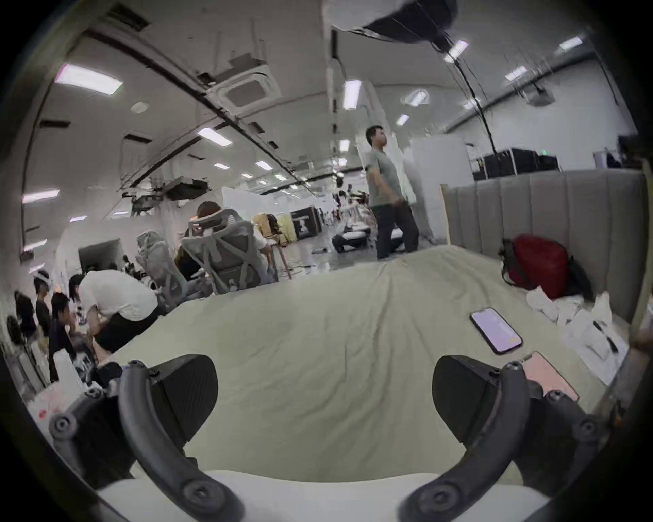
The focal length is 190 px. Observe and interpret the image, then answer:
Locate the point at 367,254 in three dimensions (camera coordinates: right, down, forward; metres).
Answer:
(0.711, -0.116, 3.294)

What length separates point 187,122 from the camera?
10.147 feet

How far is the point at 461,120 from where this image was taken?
4720 mm

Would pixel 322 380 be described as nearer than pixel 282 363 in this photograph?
Yes

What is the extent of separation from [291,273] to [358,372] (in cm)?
292.4

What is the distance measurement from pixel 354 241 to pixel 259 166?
549.4cm

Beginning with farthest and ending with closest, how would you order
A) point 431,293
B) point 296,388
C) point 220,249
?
1. point 220,249
2. point 431,293
3. point 296,388

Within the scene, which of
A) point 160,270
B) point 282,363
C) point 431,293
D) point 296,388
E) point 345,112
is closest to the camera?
point 296,388

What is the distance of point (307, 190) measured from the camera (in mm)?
7339

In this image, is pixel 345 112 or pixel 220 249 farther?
pixel 345 112

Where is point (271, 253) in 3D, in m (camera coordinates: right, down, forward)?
(-0.449, -0.065, 1.529)

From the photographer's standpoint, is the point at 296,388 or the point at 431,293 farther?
the point at 431,293

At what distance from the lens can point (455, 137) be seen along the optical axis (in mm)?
2258

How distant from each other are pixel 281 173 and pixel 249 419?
322.09 inches

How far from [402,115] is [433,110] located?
1345 mm

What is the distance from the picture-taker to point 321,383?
35.5 cm

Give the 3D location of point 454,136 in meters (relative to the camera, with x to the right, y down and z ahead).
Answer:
(2.079, -2.022, 2.257)

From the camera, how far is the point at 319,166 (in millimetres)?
7334

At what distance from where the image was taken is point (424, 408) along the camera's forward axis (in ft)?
0.77

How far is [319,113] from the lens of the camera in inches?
208.03

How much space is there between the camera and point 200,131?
9.456 ft

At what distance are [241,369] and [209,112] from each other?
16.963 feet

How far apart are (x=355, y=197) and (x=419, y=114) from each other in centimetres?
547.0
